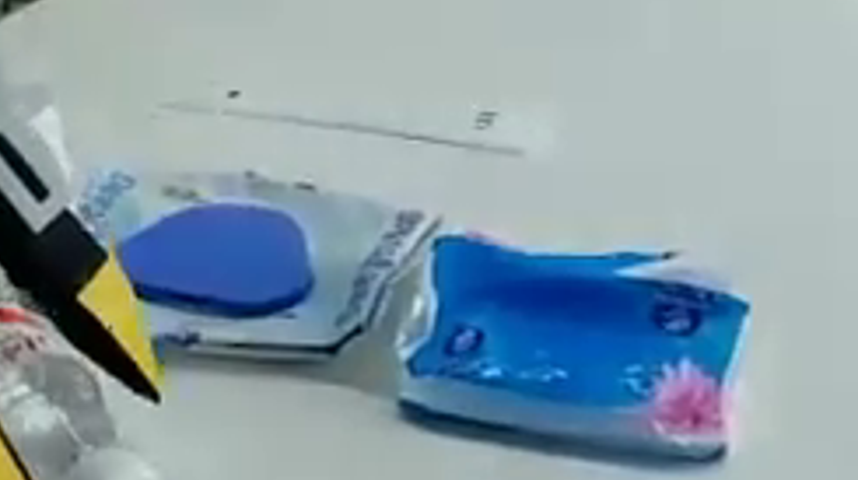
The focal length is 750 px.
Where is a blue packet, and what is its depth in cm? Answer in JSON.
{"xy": [576, 338], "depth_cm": 29.2}
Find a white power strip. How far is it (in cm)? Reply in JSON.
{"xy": [348, 117], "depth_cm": 52.9}
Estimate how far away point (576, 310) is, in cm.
29.7
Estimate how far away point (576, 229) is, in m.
0.400
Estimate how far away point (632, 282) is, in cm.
28.7
